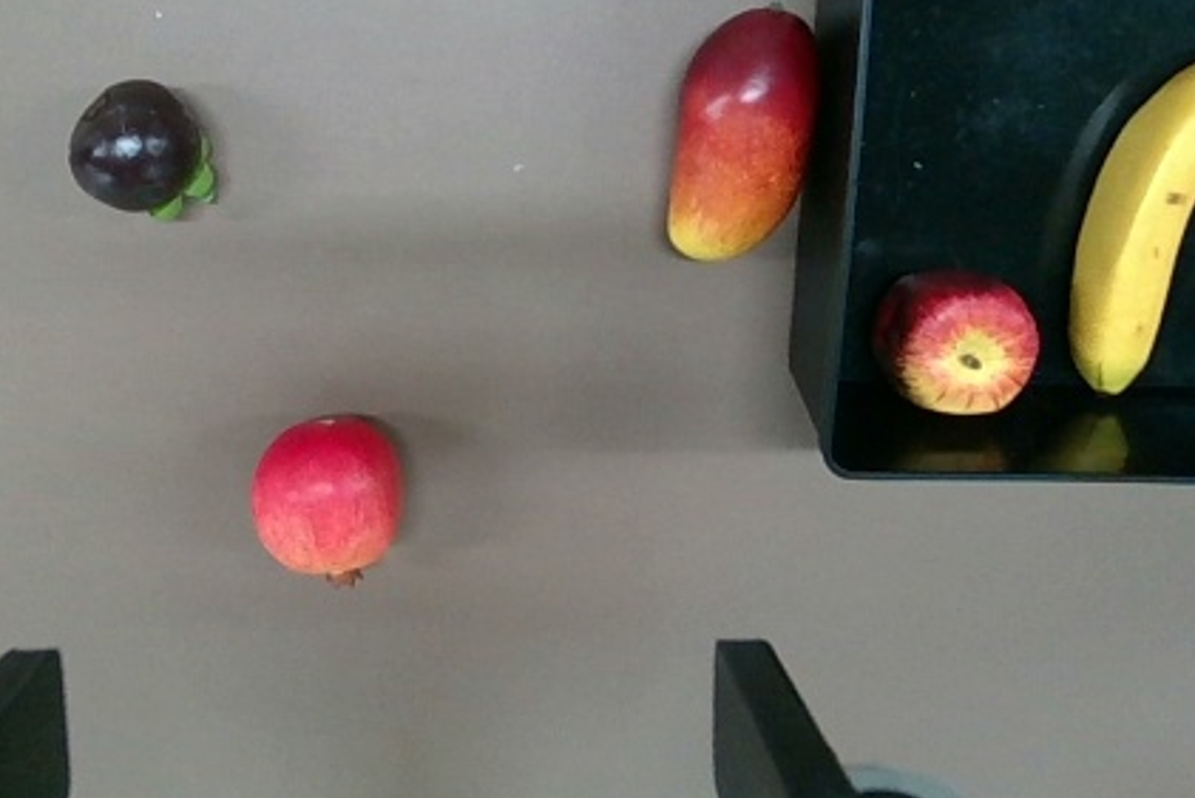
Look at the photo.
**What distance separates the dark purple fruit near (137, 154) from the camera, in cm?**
50.2 centimetres

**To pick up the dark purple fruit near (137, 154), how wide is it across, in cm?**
6.2 centimetres

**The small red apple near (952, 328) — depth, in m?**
0.511 metres

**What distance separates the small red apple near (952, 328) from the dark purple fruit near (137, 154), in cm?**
38.5 centimetres

